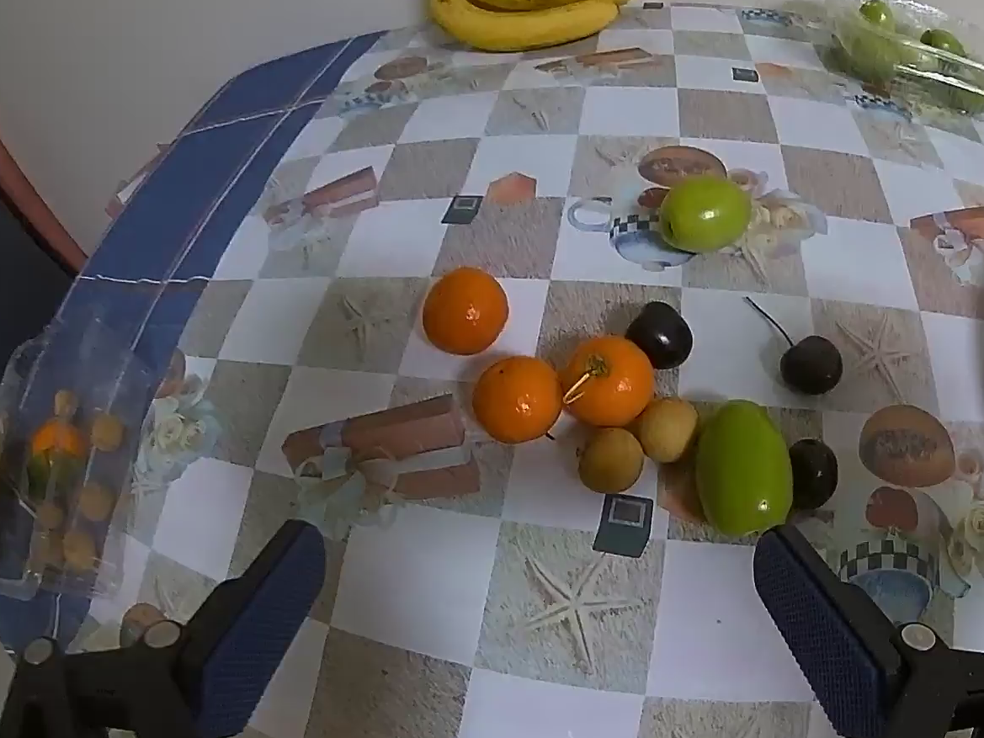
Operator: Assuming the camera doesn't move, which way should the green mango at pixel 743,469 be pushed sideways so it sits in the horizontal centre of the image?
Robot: left
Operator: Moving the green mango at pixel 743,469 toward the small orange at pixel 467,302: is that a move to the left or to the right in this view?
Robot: left
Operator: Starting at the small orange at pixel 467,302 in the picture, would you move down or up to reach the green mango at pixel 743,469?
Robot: down
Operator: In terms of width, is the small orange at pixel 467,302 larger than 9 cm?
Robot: no
